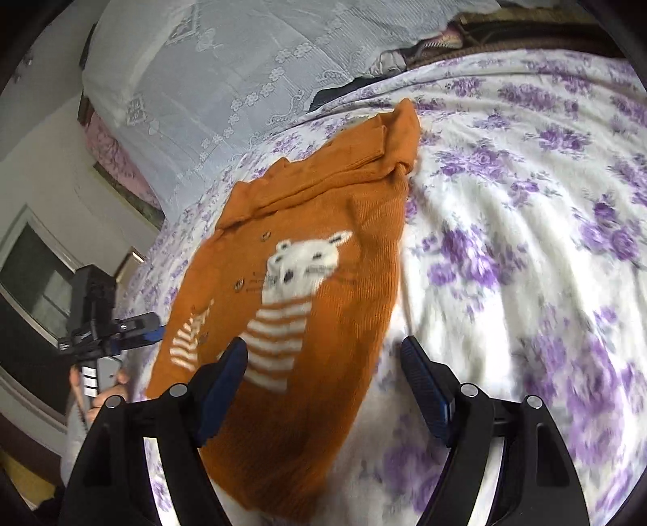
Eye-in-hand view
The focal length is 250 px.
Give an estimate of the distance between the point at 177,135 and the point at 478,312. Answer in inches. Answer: It's about 42.0 in.
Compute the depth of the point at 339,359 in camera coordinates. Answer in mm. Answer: It's 122 mm away.
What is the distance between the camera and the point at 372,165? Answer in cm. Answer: 21.9 cm.
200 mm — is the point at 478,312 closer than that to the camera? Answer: yes
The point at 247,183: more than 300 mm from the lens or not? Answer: yes
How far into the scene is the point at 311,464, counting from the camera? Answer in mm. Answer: 93 mm or so.
